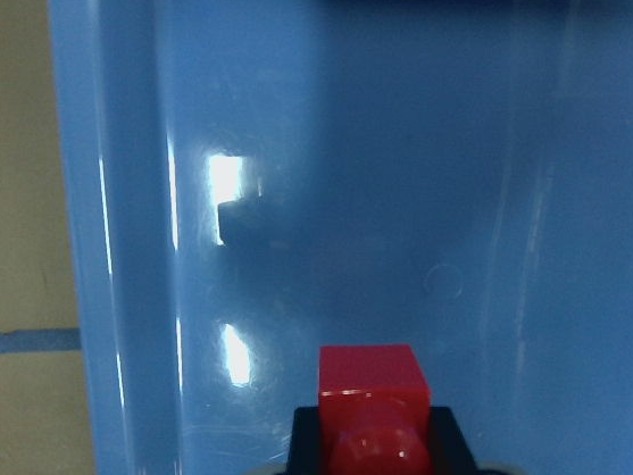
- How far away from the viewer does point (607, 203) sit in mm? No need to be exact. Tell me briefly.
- Around 208 millimetres.
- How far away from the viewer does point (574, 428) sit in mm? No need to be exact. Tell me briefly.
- Around 234 millimetres.
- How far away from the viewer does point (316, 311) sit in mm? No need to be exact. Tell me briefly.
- Around 213 millimetres.
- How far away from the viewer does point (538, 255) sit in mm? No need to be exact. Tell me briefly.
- Around 212 millimetres.
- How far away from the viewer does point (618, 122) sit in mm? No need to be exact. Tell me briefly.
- Around 199 millimetres.
